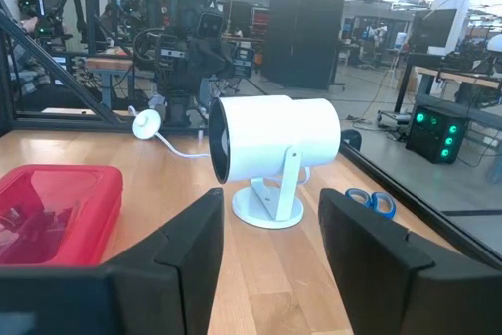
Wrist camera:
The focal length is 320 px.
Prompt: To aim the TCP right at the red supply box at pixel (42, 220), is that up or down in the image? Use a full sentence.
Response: In the gripper's camera frame, the direction toward the red supply box at pixel (42, 220) is down.

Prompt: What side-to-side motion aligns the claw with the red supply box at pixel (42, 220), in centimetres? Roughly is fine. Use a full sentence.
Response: Seen from the wrist camera, the red supply box at pixel (42, 220) is offset from the fingertips by 24 centimeters to the left.

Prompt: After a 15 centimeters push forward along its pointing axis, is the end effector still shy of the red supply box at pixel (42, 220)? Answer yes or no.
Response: Yes.

